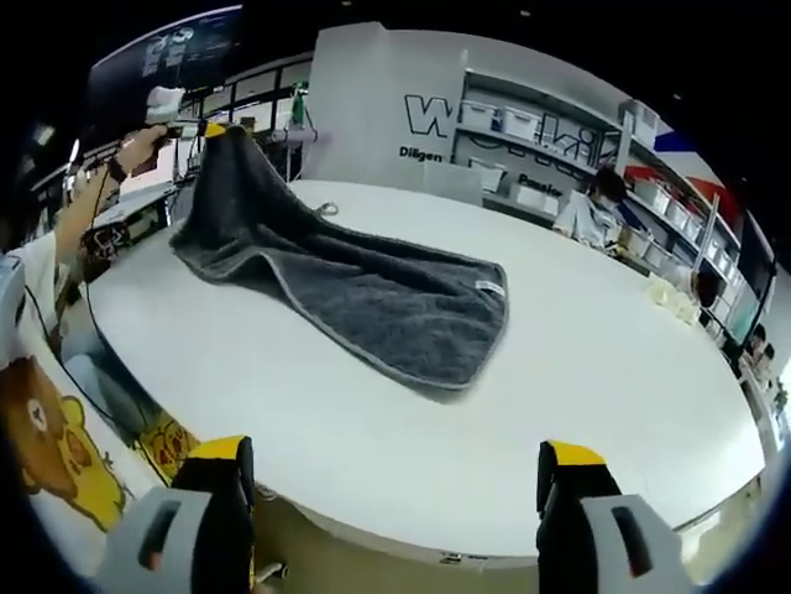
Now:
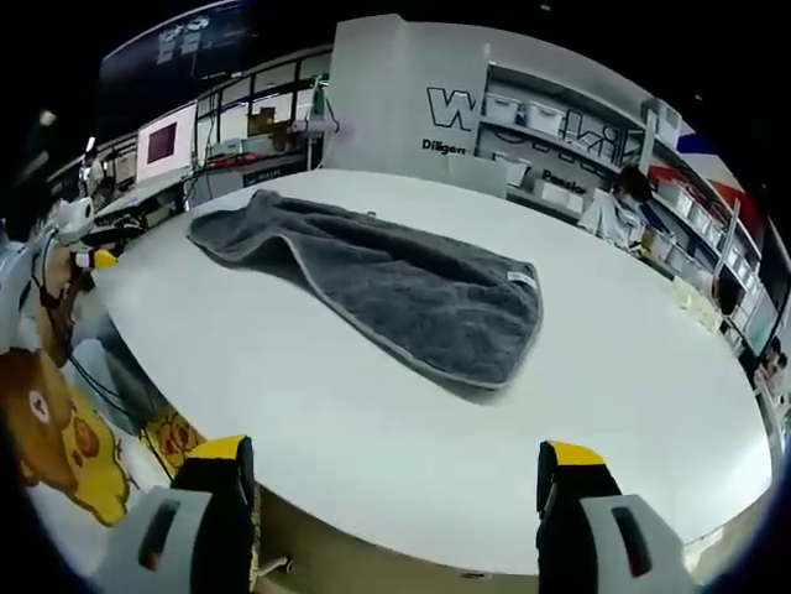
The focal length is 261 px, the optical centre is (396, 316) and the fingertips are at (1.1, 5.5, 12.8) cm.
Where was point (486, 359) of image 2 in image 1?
[452, 363]
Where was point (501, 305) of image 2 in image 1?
[467, 312]
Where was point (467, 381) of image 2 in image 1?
[433, 384]
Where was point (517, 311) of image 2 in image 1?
[482, 317]
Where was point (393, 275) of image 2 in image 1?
[366, 288]
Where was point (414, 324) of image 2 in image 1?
[385, 334]
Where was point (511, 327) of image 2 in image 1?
[476, 333]
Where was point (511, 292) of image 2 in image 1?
[477, 300]
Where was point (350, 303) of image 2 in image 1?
[326, 316]
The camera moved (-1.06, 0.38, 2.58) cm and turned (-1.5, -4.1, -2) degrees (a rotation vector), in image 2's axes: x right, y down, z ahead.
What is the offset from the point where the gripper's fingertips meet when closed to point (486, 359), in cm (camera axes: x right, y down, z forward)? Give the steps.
Same point in image 1: (452, 363)
Lens distortion: too large to triangulate
Estimated depth ≈ 23.1 cm
Right of the camera ≈ 8.4 cm
Down from the camera ≈ 4.0 cm
From the fingertips = (right, down, depth) − fingertips = (8.4, 4.0, 23.1) − (1.1, 5.5, 12.8) = (7.3, -1.5, 10.3) cm
Between the fingers? no
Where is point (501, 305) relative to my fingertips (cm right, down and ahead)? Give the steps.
Same point in image 1: (467, 312)
Lens distortion: too large to triangulate
Estimated depth ≈ 30.0 cm
Right of the camera ≈ 12.8 cm
Down from the camera ≈ -1.3 cm
From the fingertips = (right, down, depth) − fingertips = (12.8, -1.3, 30.0) − (1.1, 5.5, 12.8) = (11.7, -6.8, 17.2) cm
Between the fingers? no
